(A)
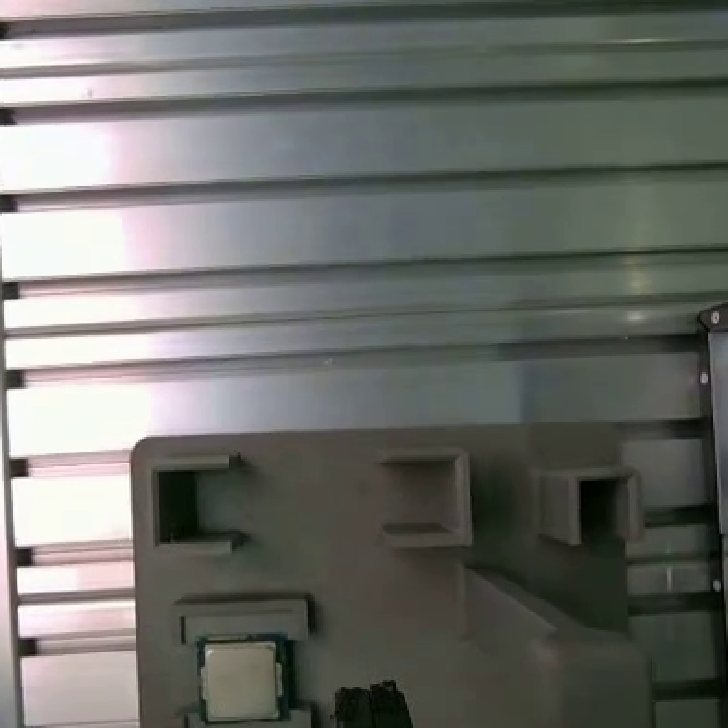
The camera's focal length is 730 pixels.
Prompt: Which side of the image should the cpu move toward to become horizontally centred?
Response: right

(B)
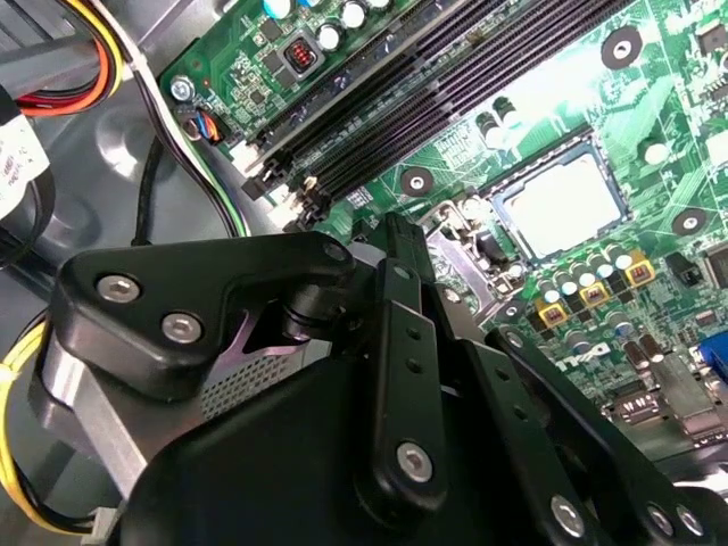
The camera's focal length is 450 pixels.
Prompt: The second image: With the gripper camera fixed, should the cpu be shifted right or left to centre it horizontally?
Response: left

